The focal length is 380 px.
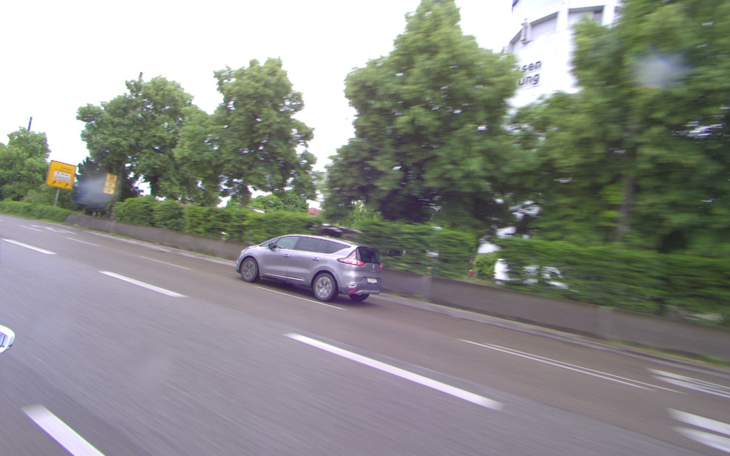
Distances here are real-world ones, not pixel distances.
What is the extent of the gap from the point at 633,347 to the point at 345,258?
7.42 meters

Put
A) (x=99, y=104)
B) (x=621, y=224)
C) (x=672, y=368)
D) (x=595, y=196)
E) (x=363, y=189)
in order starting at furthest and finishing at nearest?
1. (x=99, y=104)
2. (x=363, y=189)
3. (x=595, y=196)
4. (x=621, y=224)
5. (x=672, y=368)

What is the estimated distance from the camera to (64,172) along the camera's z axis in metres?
30.8

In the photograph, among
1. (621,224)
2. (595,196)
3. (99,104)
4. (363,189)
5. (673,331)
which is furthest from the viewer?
(99,104)

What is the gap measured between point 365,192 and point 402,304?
6.52 meters

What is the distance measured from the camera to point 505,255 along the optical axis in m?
11.8

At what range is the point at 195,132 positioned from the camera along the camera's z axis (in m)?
19.5

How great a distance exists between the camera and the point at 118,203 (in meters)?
23.6

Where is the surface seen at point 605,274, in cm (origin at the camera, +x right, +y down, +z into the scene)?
(666, 97, 1047)

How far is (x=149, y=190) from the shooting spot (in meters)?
27.7

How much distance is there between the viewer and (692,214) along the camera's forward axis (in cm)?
1050

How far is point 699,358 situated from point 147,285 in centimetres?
1265

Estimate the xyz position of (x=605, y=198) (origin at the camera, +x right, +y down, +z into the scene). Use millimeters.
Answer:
(7813, -1250, 12284)

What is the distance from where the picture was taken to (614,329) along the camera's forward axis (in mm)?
9759

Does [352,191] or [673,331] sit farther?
[352,191]

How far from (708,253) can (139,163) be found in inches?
1105

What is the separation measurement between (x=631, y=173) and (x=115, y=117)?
2886cm

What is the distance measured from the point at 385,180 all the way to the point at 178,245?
11536 mm

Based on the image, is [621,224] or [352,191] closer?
[621,224]

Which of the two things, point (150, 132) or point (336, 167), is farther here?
point (150, 132)

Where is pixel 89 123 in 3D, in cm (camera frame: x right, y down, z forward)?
(-1697, -675, 2296)

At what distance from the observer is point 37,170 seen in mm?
40689

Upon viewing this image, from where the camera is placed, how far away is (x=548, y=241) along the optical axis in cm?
1300
